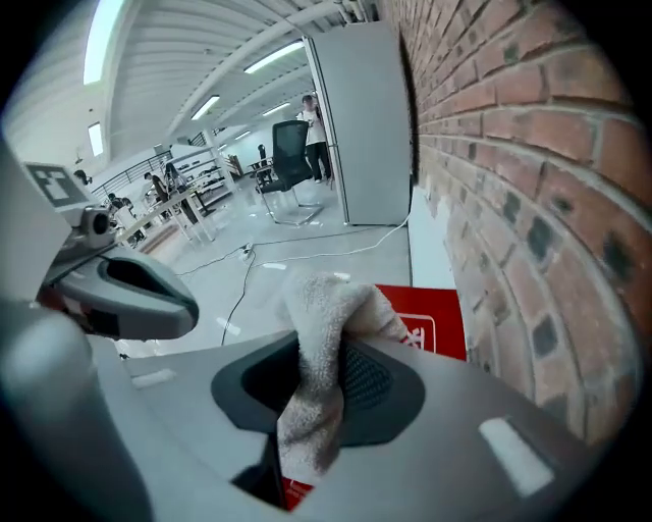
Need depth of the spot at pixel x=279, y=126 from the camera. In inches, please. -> Roughly 40.2 inches
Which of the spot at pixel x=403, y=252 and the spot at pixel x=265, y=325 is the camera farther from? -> The spot at pixel x=403, y=252
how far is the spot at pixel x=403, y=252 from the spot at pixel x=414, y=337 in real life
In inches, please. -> Roughly 38.4 inches
